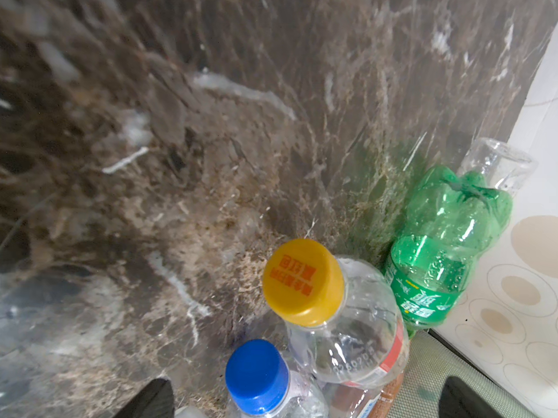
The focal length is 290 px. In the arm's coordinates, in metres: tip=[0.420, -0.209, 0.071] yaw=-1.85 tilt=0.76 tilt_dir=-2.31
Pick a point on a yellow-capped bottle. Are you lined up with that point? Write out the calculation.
Yellow-capped bottle: pixel (330, 296)
Where the gripper would land if lowered vertically: (212, 277)
Error right in the image: about 0.026 m
Error up in the image: about 0.010 m, after correcting for the viewing angle (in raw pixels, the point is below the landing spot)
Image right, in the arm's axes = (cos(yaw), sin(yaw)) = (cos(-1.85), sin(-1.85)) = (-0.276, -0.961)
Image up, in the arm's axes = (-sin(yaw), cos(yaw)) = (0.961, -0.276)
Move = error right * image right + error up * image up = 0.026 * (-0.276, -0.961) + 0.010 * (0.961, -0.276) = (0.002, -0.028) m
Goal = tip + move = (0.420, -0.209) + (0.002, -0.028) = (0.422, -0.237) m
Distance to move = sqrt(0.002^2 + (-0.028)^2) = 0.028 m
Lined up (within 0.02 m)? 0.028 >= 0.02, so no
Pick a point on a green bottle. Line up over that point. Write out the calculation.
Green bottle: pixel (458, 208)
Where the gripper would land if lowered vertically: (212, 277)
Error right in the image: about 0.143 m
Error up in the image: about -0.016 m, after correcting for the viewing angle (in raw pixels, the point is above the landing spot)
Image right, in the arm's axes = (cos(yaw), sin(yaw)) = (cos(-1.85), sin(-1.85)) = (-0.276, -0.961)
Image up, in the arm's axes = (-sin(yaw), cos(yaw)) = (0.961, -0.276)
Move = error right * image right + error up * image up = 0.143 * (-0.276, -0.961) + (-0.016) * (0.961, -0.276) = (-0.055, -0.133) m
Goal = tip + move = (0.420, -0.209) + (-0.055, -0.133) = (0.365, -0.342) m
Distance to move = sqrt((-0.055)^2 + (-0.133)^2) = 0.144 m
Lined up already (within 0.02 m)? 0.144 >= 0.02, so no
